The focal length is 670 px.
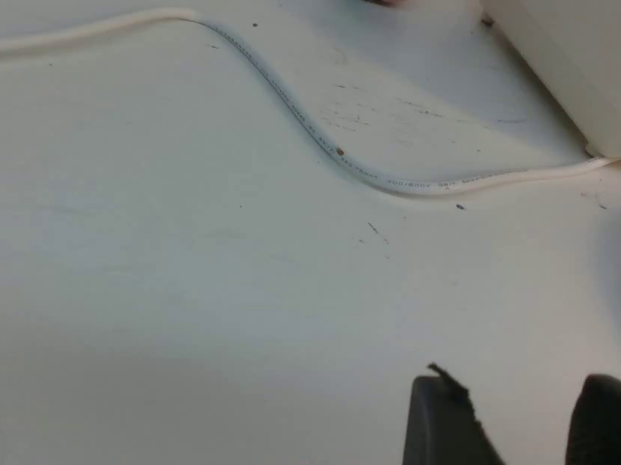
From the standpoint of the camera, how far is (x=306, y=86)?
38.2 cm

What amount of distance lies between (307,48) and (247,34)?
38 millimetres

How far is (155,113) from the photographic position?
31.3 centimetres

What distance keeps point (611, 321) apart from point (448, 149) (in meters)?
0.125

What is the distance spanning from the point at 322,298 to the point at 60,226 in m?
0.103

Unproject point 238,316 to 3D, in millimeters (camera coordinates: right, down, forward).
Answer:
(-26, 31, 244)

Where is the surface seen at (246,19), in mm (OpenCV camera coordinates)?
(-39, -130, 414)

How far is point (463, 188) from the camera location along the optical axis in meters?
0.362

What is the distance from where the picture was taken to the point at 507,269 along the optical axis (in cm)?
32.8

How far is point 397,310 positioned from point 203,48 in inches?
7.39

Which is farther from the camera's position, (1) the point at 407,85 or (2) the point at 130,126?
(1) the point at 407,85

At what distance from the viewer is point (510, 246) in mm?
342

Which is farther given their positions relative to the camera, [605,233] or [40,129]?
[605,233]

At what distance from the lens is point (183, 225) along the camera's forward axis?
0.266 metres

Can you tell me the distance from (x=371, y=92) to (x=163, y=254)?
0.202 meters

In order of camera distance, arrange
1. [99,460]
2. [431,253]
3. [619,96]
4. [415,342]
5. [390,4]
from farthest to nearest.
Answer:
[390,4], [619,96], [431,253], [415,342], [99,460]

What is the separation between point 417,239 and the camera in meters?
0.318

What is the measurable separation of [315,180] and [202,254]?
8.3cm

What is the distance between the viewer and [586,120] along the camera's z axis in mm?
438

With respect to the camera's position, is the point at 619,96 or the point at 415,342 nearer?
the point at 415,342

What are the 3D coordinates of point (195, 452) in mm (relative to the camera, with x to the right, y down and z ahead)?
(-35, 66, 199)

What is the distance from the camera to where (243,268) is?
26.2 cm

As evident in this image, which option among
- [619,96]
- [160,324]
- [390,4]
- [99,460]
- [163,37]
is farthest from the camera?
[390,4]
